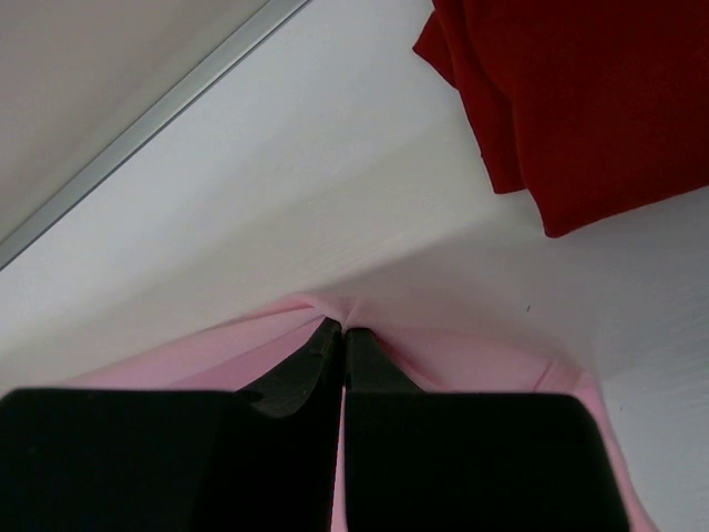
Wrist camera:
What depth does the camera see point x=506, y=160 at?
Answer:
8.4in
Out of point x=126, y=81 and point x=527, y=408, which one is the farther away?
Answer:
point x=126, y=81
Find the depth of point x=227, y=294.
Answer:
11.9in
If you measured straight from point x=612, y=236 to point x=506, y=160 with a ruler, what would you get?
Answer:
2.5in
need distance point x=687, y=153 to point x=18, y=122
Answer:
16.7in
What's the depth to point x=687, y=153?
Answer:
6.6in
